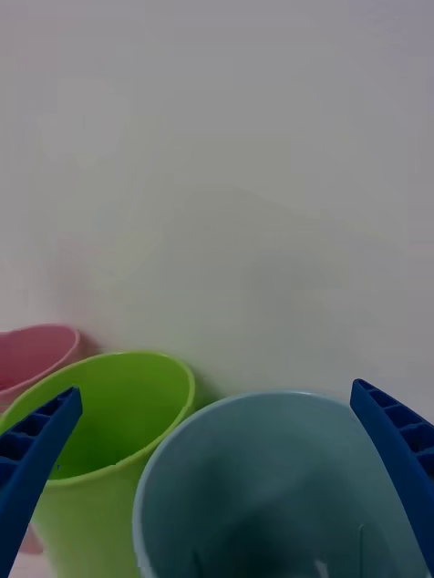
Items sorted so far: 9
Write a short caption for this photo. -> Pink, green and light blue containers stand in a row against a pale wall.
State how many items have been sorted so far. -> 9 items
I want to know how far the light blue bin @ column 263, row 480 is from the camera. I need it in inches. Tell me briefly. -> About 11.4 in.
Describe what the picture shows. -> Three open round containers, one pink, one lime green and one light blue, stand side by side in front of a plain pale wall, with dark blue ridged gripper fingers at the left and right edges.
